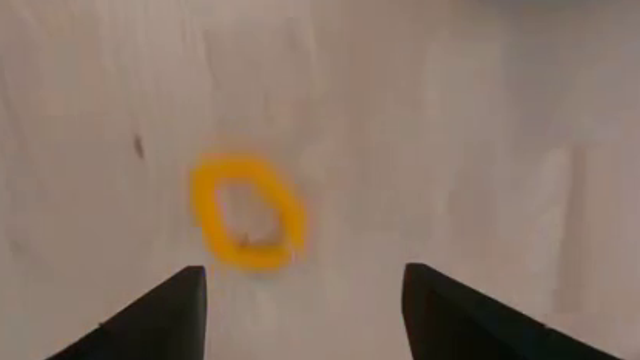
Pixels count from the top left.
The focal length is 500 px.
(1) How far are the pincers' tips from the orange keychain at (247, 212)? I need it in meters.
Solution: About 0.114 meters from the orange keychain at (247, 212).
